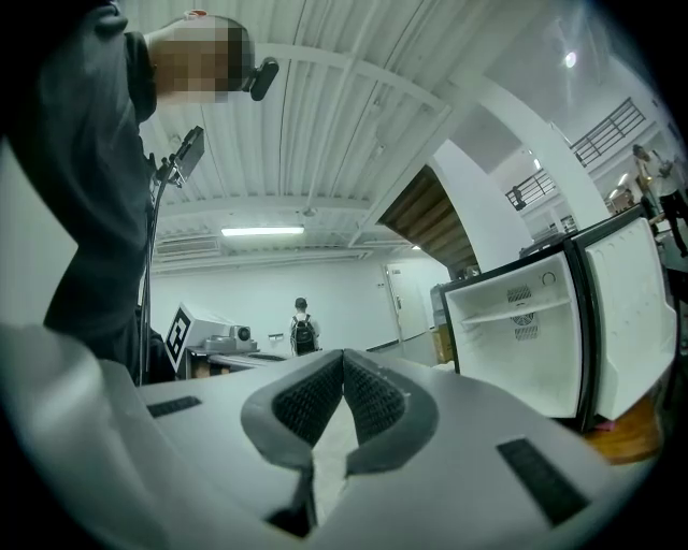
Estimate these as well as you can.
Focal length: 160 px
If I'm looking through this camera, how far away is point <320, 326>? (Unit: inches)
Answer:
129.9 inches.
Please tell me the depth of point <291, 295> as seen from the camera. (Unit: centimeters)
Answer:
331.4 centimeters.
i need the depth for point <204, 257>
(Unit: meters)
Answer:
2.599 meters.
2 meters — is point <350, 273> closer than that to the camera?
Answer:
No.
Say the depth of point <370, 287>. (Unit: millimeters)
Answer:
3916 millimeters.
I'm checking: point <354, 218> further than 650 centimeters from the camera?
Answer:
No.
